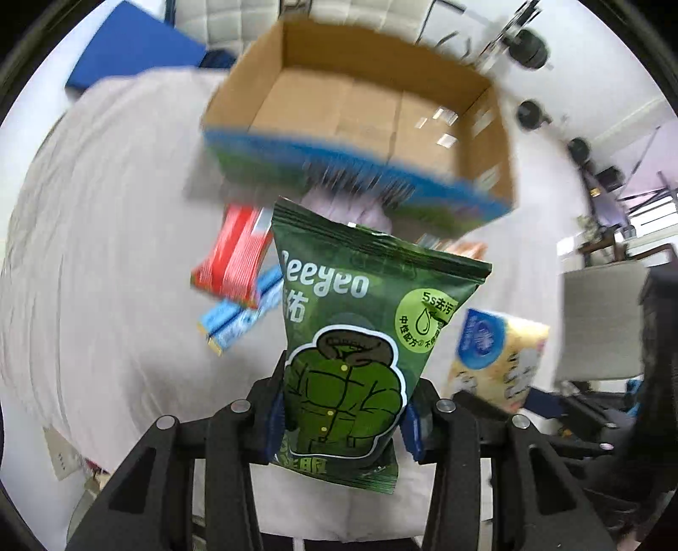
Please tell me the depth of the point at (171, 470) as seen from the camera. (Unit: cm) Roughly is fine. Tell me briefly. 5 cm from the camera.
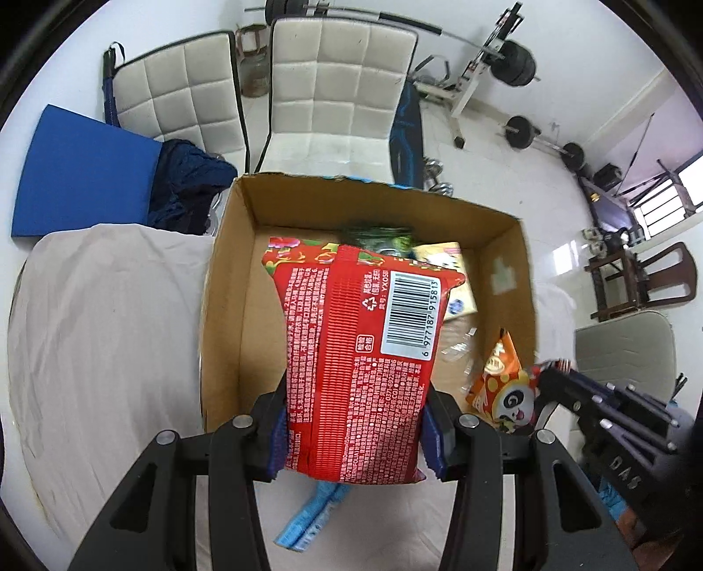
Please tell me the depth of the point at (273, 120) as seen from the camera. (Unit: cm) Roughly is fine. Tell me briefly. 69 cm from the camera.
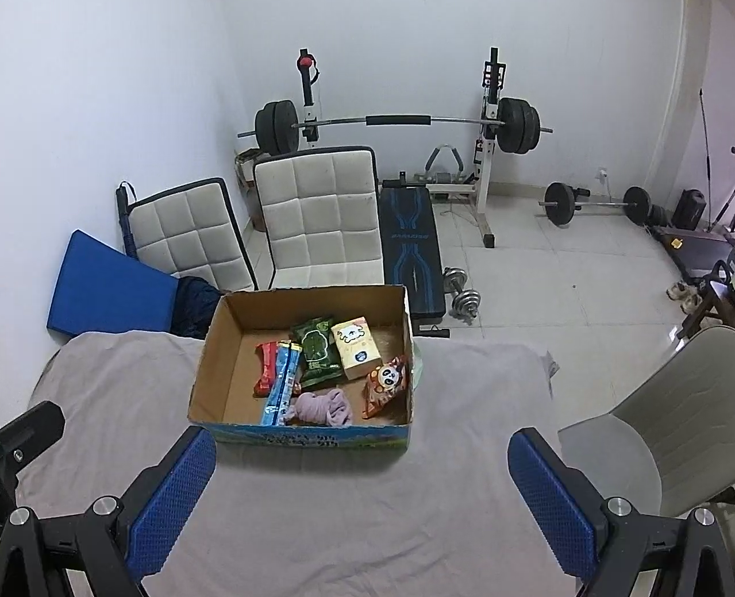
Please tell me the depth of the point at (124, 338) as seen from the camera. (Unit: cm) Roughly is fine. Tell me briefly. 69 cm from the camera.
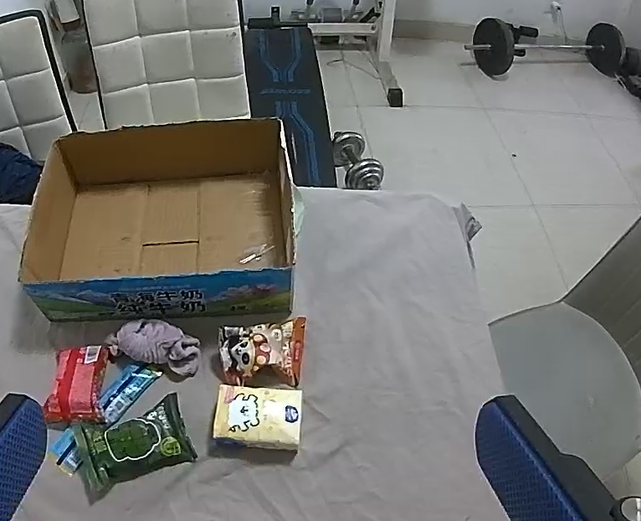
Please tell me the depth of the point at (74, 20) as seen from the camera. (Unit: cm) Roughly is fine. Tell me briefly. 179 cm from the camera.
